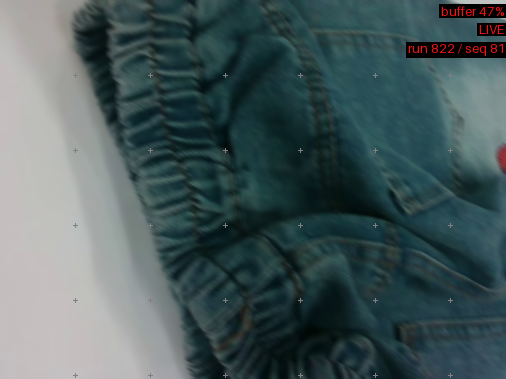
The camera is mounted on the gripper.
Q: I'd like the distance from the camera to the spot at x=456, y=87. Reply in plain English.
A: From the viewpoint of this photo, the spot at x=456, y=87 is 13.0 inches away.
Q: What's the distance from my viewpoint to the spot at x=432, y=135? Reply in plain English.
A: Relative to the camera, the spot at x=432, y=135 sits at a depth of 11.8 inches.
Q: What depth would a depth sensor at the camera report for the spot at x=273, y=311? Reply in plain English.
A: Looking through the camera, the spot at x=273, y=311 is about 8.0 inches away.
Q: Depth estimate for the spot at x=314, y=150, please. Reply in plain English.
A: The picture puts the spot at x=314, y=150 at a depth of 9.3 inches.
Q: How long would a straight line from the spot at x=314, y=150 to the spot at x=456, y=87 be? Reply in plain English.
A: Between the spot at x=314, y=150 and the spot at x=456, y=87, the distance is 6.0 inches.
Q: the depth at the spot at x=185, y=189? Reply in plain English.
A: From the viewpoint of this photo, the spot at x=185, y=189 is 8.1 inches away.
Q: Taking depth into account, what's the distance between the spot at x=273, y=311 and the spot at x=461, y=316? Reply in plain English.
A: Measured in 3D, the distance from the spot at x=273, y=311 to the spot at x=461, y=316 is 4.9 inches.
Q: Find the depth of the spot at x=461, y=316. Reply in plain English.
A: The camera is separated from the spot at x=461, y=316 by 10.4 inches.
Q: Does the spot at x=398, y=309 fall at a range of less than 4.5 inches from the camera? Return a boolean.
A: false
